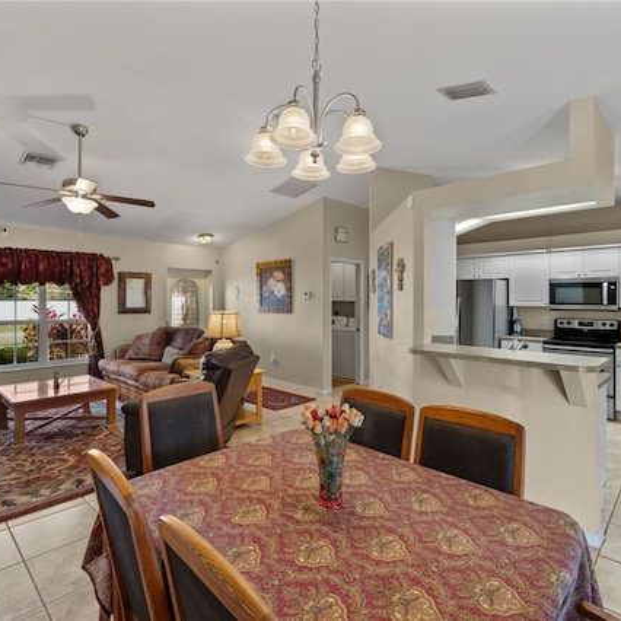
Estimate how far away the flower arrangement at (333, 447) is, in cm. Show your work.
Edges: (331, 402), (331, 509)
True span ~ 34.6 cm
Span in the image = 509 - 402 = 107 px
Focal length ~ 400 px
Depth = focal length * true span / span in the image = 400 * 34.6 / 107 = 129.3 cm
